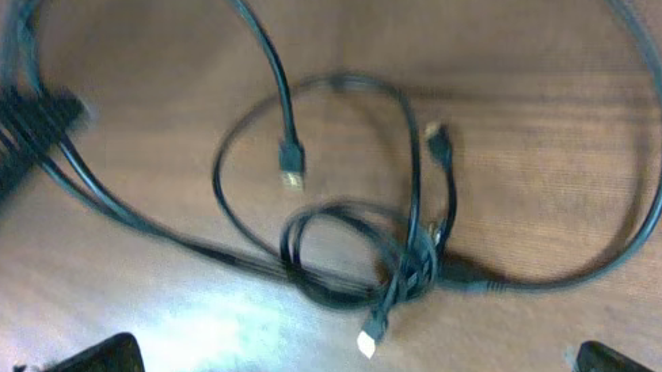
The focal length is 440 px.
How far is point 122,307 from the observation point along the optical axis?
1.718 feet

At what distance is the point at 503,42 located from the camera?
0.294 m

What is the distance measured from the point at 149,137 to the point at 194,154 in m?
0.089

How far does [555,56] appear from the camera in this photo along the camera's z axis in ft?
0.893

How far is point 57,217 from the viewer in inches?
25.38

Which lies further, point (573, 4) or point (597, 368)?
point (573, 4)

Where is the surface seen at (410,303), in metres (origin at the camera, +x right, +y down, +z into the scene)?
(0.057, 0.084, 0.309)

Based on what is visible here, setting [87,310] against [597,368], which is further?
[87,310]

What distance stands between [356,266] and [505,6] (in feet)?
0.707

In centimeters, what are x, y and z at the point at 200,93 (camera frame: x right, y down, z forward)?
(-13.9, -9.9, 48.5)

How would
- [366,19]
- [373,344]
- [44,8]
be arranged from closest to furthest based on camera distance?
[373,344] < [366,19] < [44,8]

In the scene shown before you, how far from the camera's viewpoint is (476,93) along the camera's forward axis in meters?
0.300

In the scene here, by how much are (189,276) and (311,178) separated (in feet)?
0.594

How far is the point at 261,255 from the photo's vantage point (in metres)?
0.402

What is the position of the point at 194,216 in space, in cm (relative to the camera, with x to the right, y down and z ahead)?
(-14.0, 3.2, 46.4)

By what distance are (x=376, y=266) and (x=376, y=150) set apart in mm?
90

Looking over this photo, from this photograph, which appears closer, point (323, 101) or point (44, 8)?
point (323, 101)

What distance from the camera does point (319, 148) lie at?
37.7 cm

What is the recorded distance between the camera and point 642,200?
234 millimetres

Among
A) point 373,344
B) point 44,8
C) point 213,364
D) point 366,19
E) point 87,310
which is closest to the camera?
point 373,344

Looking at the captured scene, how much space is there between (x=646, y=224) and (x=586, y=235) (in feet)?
0.101

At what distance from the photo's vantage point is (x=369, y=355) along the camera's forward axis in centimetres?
31.6

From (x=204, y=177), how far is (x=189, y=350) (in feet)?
0.575
